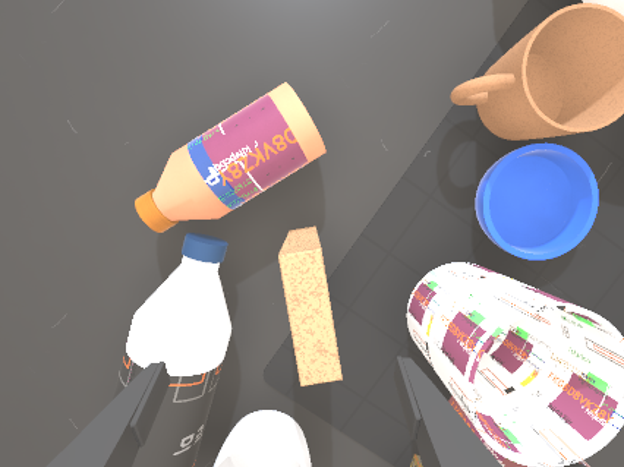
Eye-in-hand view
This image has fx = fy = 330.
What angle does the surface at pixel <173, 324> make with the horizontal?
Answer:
27°
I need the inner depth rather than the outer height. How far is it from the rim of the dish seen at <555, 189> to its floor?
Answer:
0.016 meters
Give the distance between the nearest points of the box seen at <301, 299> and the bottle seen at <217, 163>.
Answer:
0.037 meters
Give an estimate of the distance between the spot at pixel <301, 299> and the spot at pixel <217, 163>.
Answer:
0.107 meters
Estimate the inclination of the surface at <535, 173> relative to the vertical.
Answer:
90°
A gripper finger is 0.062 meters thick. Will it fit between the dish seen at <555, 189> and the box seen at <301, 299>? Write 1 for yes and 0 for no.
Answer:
1
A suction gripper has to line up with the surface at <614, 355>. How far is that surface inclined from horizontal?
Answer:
90°
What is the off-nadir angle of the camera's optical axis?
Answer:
7°
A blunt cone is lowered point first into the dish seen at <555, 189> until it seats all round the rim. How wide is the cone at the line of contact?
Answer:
0.081 meters
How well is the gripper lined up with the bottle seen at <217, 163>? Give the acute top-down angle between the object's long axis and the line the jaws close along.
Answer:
31°
